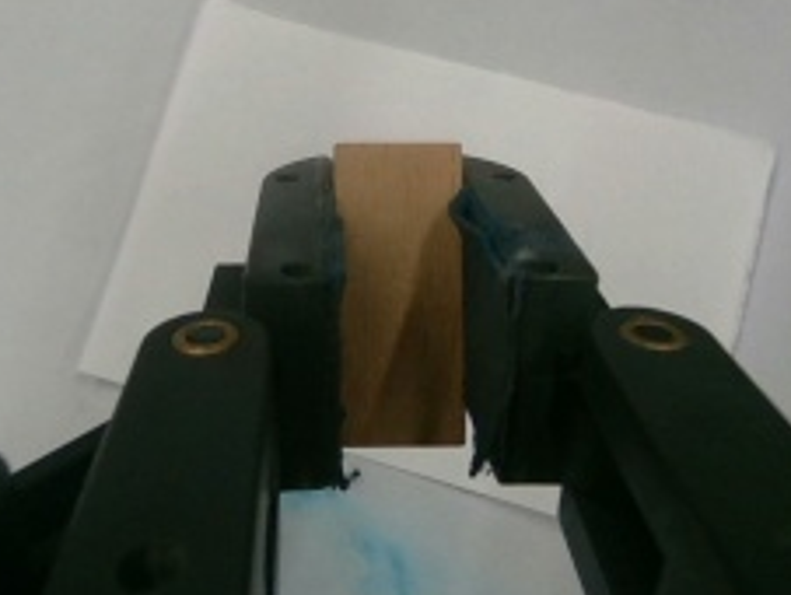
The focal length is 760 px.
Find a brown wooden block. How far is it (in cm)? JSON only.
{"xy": [400, 288], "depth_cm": 9.9}
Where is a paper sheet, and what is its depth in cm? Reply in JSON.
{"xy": [309, 117], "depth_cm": 19.8}
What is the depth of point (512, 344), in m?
0.082
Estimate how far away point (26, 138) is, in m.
0.204
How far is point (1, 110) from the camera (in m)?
0.206
